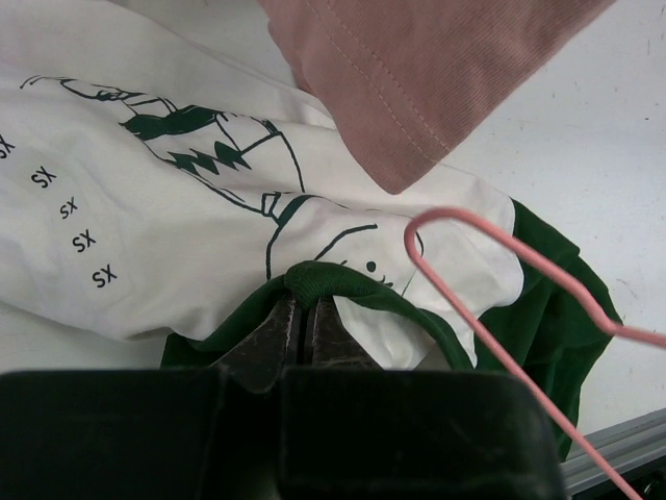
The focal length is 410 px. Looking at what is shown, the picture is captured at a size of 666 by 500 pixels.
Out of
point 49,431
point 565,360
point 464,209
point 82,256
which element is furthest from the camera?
point 565,360

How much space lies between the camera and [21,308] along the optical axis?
0.217m

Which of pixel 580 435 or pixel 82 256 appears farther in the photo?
pixel 580 435

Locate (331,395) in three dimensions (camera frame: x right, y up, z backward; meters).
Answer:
(0.001, -0.012, -0.034)

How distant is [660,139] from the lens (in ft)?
1.349

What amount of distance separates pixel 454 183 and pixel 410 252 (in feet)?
0.288

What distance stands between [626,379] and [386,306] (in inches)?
13.92

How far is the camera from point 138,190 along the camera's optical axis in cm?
18.6

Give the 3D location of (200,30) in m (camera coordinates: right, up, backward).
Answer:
(-0.075, 0.135, -0.245)

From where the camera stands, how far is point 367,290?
17.3 centimetres

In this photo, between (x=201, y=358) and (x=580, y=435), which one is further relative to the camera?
(x=580, y=435)

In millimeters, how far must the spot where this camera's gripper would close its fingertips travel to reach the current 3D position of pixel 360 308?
72

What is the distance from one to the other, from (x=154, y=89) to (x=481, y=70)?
20.3 centimetres

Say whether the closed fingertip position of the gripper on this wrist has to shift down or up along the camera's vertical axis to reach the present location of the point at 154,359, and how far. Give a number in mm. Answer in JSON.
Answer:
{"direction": "down", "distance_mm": 46}

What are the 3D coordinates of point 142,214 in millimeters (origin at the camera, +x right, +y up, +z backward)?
(-84, 18, -187)

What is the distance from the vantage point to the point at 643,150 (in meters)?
0.403

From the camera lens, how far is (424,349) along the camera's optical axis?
0.234 m

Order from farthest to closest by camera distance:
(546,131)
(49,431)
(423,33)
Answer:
(546,131), (423,33), (49,431)

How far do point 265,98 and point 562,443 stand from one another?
36.3cm

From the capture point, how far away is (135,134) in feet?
0.652

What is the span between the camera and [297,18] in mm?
126

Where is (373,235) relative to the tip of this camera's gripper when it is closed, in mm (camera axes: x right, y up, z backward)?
(31, 27, -74)

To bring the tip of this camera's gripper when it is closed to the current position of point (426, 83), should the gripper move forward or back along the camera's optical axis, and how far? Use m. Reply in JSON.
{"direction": "back", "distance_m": 0.044}

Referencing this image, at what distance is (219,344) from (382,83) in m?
0.136

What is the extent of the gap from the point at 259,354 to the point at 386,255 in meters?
0.148

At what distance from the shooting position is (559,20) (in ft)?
0.268

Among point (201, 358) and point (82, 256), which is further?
point (201, 358)
